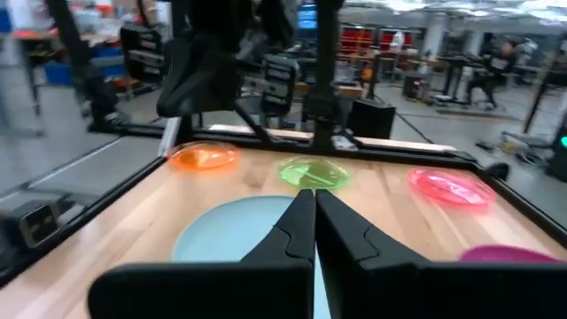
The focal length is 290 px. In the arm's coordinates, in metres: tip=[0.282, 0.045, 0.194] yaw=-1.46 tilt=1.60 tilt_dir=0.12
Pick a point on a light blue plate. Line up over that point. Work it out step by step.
Light blue plate: at (239, 231)
Going straight down, the gripper lands: below the picture
Error right in the picture: about -0.058 m
Error up in the picture: about 0.252 m
Picture right, in the arm's axes = (cos(yaw), sin(yaw)) = (cos(-1.46), sin(-1.46)) = (0.111, -0.994)
Picture up, in the arm's axes = (-sin(yaw), cos(yaw)) = (0.994, 0.111)
Move = error right * picture right + error up * picture up = -0.058 * (0.111, -0.994) + 0.252 * (0.994, 0.111) = (0.244, 0.086) m
Target = tip + move = (0.282, 0.045) + (0.244, 0.086) = (0.526, 0.131) m
Distance to move = sqrt(0.244^2 + 0.086^2) = 0.259 m
Already lined up (within 0.02 m)? 0.259 >= 0.02, so no
